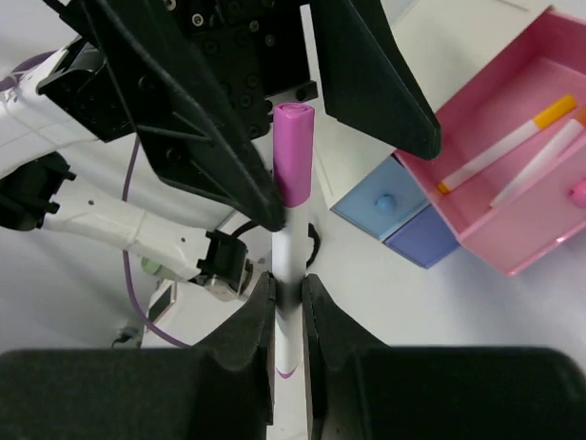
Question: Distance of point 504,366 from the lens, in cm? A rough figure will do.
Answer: 3

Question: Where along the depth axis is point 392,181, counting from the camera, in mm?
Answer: 346

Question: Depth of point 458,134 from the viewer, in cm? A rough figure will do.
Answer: 37

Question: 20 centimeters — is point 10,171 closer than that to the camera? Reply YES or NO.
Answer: NO

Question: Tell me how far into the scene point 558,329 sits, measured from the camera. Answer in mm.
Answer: 307

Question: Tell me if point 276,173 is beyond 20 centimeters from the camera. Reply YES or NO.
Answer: NO

